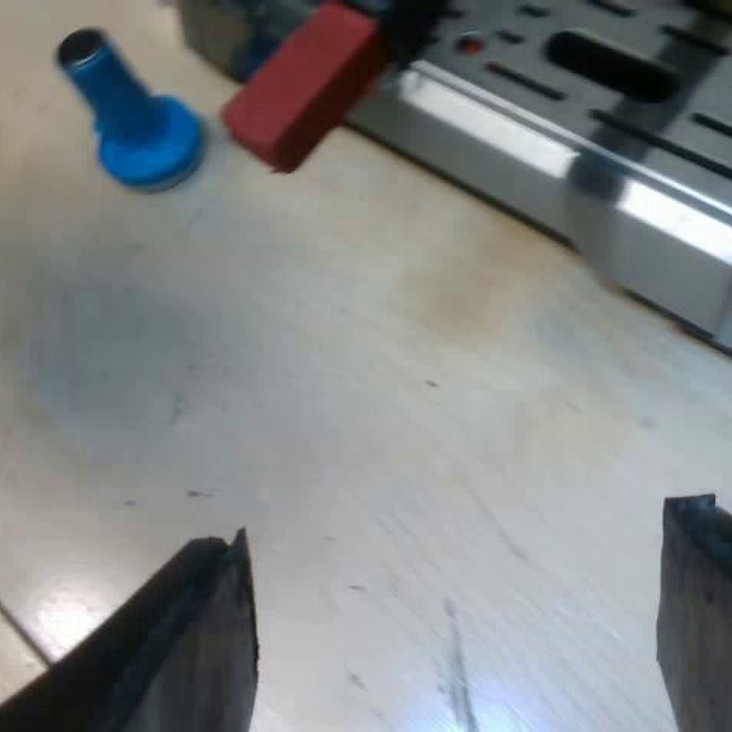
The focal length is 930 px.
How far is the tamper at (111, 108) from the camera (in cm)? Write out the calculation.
Real span ≈ 7.5 cm
Edges: (57, 60), (188, 176)
Span in the image = √((188 − 57)² + (176 − 60)²) = 175 px
Depth = focal length × real span / span in the image = 930 × 7.5 / 175 = 39.9 cm
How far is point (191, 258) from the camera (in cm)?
42.9
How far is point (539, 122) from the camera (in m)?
0.353
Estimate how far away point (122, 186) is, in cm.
45.6
